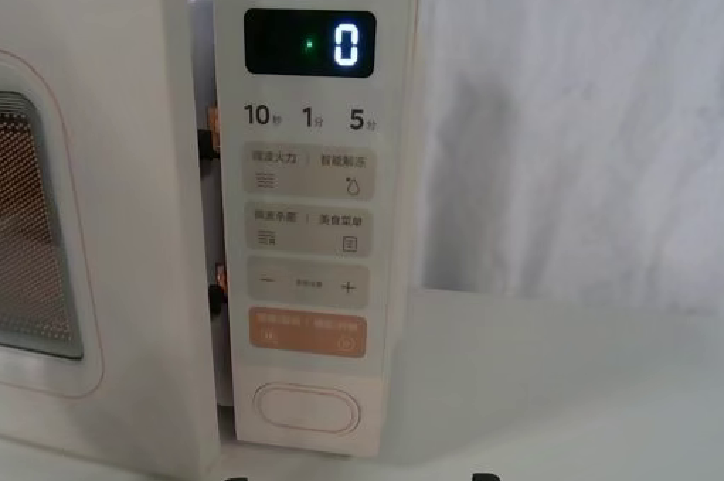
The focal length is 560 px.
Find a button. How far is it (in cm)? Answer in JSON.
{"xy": [308, 410], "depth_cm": 29.7}
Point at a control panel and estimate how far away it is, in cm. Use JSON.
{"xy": [309, 219], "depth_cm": 25.1}
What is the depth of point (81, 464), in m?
0.310
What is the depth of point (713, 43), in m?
0.497
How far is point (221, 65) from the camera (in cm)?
22.8
